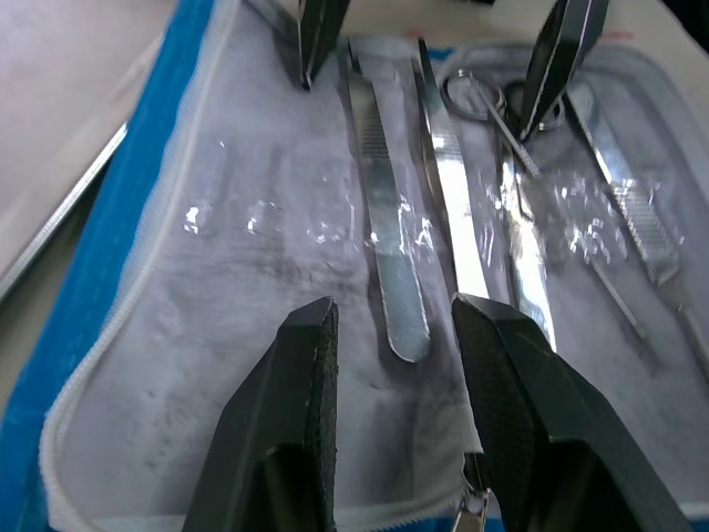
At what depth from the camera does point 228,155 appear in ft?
0.41

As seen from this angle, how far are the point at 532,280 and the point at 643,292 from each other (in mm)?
32

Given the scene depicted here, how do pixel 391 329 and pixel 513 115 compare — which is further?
pixel 513 115

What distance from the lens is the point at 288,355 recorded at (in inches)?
2.82

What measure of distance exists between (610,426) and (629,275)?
0.253 ft

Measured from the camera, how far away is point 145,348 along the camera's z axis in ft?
0.30

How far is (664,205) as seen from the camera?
0.447 feet

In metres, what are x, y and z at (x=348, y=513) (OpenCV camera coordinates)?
(-0.002, 0.049, 0.084)

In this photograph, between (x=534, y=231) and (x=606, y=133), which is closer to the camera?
(x=534, y=231)

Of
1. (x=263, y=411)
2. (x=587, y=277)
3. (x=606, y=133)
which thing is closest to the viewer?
(x=263, y=411)

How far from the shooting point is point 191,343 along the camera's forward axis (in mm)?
96

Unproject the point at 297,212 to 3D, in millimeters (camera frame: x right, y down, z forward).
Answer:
(-17, -14, 122)

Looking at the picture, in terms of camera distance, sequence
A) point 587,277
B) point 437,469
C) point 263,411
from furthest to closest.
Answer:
point 587,277, point 437,469, point 263,411

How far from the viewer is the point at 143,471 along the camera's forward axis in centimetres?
8.0

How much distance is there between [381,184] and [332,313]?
0.05 meters

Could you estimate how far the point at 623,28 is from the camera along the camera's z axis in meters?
0.20

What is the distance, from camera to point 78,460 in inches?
3.04

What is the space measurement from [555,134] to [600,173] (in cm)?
2.0

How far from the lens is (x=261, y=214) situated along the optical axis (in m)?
0.12

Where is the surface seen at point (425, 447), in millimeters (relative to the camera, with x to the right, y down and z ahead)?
(15, 40, 93)

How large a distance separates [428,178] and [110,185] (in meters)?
0.09

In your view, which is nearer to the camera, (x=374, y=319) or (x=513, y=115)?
(x=374, y=319)
